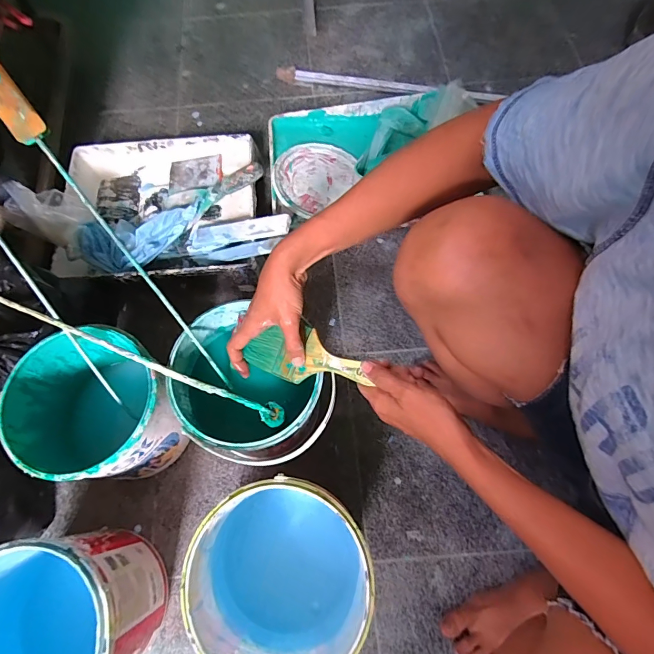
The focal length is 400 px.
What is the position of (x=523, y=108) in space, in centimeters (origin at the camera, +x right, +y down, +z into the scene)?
(14.4, -16.1, 30.7)

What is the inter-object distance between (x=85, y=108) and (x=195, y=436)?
2.647 feet

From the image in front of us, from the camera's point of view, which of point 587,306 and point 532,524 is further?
point 532,524

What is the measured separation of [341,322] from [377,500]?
286 millimetres

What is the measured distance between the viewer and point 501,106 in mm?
327

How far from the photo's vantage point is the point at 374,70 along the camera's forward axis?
3.076 feet

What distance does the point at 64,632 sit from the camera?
1.577 ft

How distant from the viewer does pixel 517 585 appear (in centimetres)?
52.7

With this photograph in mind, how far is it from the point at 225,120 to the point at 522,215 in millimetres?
757

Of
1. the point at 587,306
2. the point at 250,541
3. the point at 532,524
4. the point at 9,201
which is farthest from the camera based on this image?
the point at 9,201

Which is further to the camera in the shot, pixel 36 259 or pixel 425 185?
pixel 36 259

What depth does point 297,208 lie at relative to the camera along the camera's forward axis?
0.699 meters

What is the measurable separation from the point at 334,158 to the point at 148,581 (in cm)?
74.9

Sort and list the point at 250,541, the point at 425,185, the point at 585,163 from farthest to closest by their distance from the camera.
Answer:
1. the point at 250,541
2. the point at 425,185
3. the point at 585,163

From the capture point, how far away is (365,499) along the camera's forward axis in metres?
0.579

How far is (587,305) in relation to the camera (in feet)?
0.944

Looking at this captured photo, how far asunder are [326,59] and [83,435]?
94.9cm

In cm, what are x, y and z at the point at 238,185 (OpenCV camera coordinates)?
(-15.7, -24.6, 69.0)

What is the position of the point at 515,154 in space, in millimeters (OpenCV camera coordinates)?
(141, -130, 312)

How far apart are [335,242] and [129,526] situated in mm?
502

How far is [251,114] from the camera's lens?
0.861m

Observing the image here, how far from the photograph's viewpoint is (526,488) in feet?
1.116

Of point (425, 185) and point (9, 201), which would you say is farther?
point (9, 201)
